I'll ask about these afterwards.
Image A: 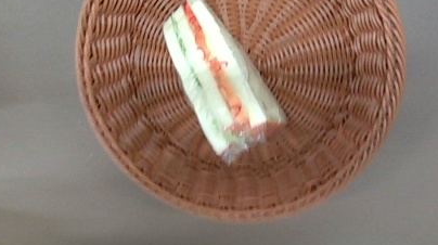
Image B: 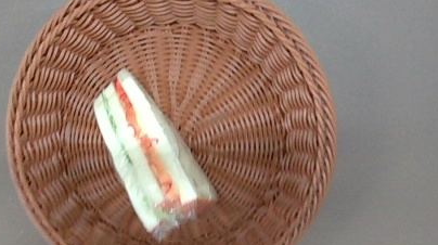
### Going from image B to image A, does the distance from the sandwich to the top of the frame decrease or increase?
decrease

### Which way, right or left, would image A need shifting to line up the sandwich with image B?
left

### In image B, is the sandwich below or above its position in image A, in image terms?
below

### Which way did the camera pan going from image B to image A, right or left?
left

